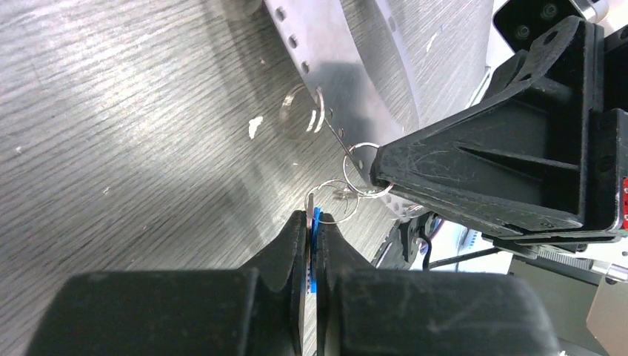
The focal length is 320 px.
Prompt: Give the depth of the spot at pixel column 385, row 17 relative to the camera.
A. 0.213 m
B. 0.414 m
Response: A.

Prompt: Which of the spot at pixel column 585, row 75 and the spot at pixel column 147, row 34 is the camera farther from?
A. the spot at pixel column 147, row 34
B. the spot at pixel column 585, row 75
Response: B.

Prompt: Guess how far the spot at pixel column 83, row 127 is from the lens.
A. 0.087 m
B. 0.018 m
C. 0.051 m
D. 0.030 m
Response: A.

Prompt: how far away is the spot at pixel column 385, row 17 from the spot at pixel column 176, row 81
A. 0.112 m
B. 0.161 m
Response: B.

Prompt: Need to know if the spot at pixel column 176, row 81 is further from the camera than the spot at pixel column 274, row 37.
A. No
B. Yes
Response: A.

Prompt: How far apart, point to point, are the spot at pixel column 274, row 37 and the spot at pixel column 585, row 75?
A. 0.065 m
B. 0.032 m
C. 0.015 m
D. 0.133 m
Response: D.

